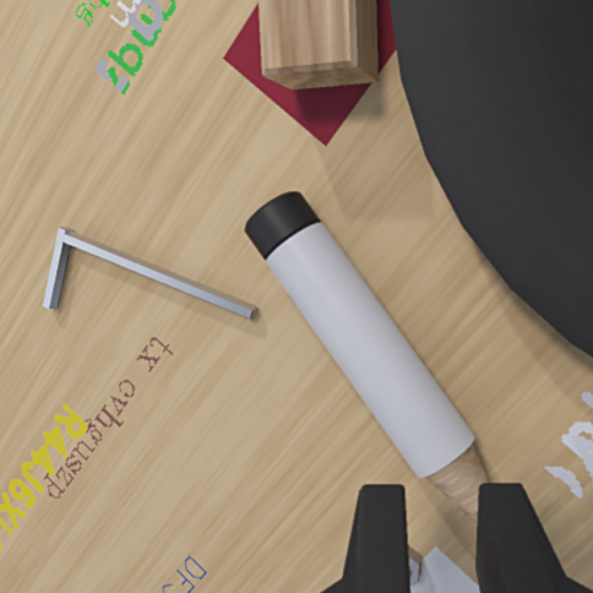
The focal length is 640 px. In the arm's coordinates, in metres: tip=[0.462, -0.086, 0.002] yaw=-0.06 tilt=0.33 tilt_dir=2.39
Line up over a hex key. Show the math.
Hex key: at (137, 267)
Where the gripper would land: (462, 469)
Gap right in the picture ≈ -0.095 m
Gap up in the picture ≈ 0.048 m
Picture right, in the arm's axes = (cos(yaw), sin(yaw)) = (cos(-0.06), sin(-0.06)) = (0.998, -0.060)
Picture up, in the arm's axes = (-sin(yaw), cos(yaw)) = (0.060, 0.998)
Move = gap right * picture right + gap up * picture up = -0.095 * (0.998, -0.060) + 0.048 * (0.060, 0.998) = (-0.092, 0.054) m
Goal = tip + move = (0.462, -0.086) + (-0.092, 0.054) = (0.370, -0.032) m
Length of the move = sqrt((-0.092)^2 + 0.054^2) = 0.107 m
Lined up before the move (within 0.02 m)? 0.107 >= 0.02, so no
